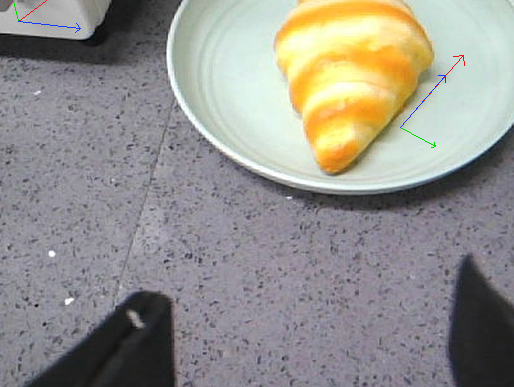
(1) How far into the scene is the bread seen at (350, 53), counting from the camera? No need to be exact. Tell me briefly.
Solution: It's 306 millimetres away.
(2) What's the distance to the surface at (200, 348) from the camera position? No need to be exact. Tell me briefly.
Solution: Close to 280 millimetres.
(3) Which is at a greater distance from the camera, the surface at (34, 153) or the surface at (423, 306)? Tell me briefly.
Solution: The farther one is the surface at (34, 153).
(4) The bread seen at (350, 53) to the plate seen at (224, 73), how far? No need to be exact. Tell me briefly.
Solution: Just about 83 millimetres.
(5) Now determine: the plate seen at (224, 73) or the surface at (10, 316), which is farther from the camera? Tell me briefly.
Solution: The plate seen at (224, 73) sits farther back.
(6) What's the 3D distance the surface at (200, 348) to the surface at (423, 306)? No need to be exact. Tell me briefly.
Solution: About 100 millimetres.
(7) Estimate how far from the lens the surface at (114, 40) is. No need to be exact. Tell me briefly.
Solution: Close to 389 millimetres.
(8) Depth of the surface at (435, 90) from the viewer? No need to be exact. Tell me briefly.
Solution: The surface at (435, 90) sits about 341 millimetres away.
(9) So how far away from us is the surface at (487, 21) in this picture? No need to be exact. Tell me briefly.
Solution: About 354 millimetres from the camera.
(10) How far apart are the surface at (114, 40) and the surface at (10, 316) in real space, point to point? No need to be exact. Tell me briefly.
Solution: They're about 176 millimetres apart.
